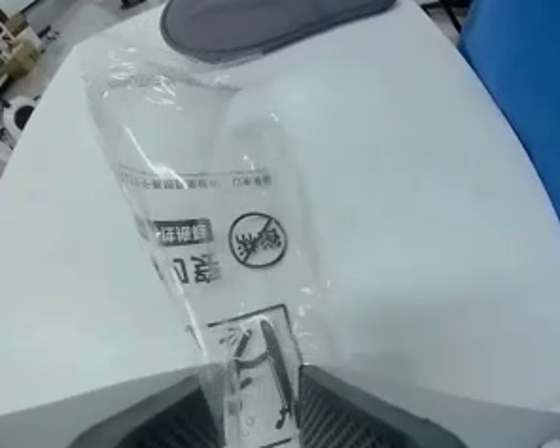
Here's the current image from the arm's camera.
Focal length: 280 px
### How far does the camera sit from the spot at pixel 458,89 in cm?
22.9 cm

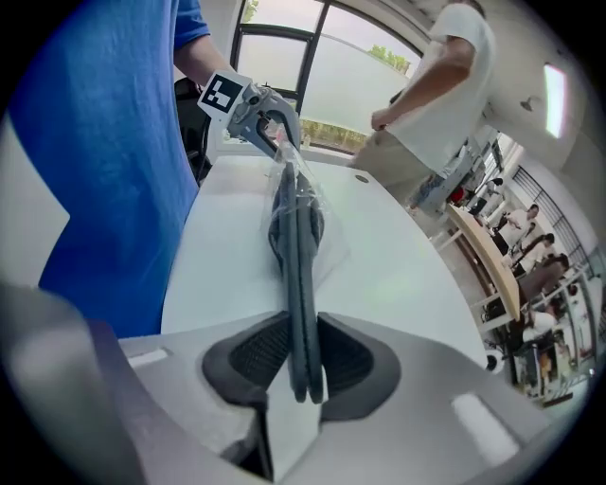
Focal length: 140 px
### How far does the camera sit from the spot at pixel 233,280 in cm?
17.8 cm

